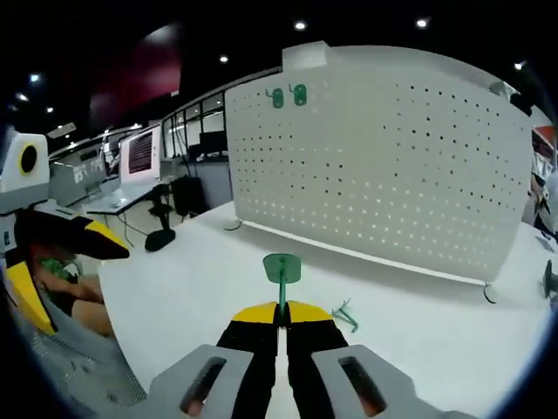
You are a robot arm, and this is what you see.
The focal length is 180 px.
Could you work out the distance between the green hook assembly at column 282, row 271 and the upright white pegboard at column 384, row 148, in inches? 10.3
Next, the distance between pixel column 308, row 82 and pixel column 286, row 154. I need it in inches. 6.2
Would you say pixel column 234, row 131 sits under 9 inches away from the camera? Nope
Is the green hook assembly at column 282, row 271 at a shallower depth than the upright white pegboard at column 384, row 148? Yep
